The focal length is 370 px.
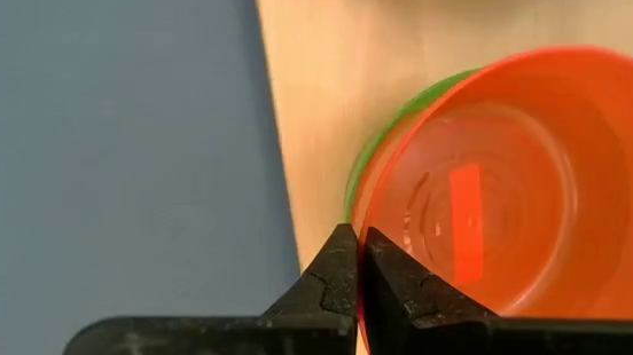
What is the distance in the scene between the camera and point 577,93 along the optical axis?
0.126 m

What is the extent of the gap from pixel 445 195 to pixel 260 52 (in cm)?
12.6

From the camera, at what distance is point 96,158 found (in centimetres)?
19.5

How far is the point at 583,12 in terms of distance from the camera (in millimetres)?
182

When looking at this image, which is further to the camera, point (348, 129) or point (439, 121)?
point (348, 129)

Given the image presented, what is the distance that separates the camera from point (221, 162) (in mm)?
206

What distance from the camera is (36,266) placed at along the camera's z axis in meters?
0.196

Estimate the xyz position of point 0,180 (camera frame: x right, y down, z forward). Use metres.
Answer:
(-0.161, 0.001, 0.189)

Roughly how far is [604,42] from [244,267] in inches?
8.91

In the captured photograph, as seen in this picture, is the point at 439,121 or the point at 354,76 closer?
the point at 439,121

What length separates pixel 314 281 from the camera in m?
0.070

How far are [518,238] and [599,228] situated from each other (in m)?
0.030

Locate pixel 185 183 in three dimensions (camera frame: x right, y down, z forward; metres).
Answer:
(-0.072, 0.003, 0.204)

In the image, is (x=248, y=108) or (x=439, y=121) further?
(x=248, y=108)

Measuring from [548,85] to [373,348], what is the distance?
0.351 ft

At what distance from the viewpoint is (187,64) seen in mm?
198

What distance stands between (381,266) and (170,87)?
6.53 inches

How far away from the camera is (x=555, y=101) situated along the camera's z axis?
0.131 meters

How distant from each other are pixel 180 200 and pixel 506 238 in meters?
0.162

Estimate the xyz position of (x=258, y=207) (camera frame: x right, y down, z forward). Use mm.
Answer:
(-33, 17, 212)

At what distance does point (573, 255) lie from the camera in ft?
0.489
